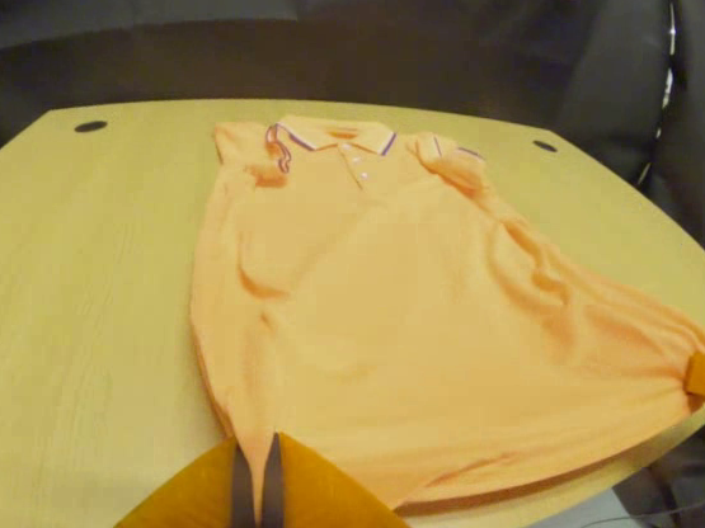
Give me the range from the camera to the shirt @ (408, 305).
~31.8 centimetres

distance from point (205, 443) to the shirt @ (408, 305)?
~19.0 centimetres

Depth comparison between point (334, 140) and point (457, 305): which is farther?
point (334, 140)

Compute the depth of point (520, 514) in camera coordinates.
~18.2 centimetres

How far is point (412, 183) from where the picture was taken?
~49.1 centimetres

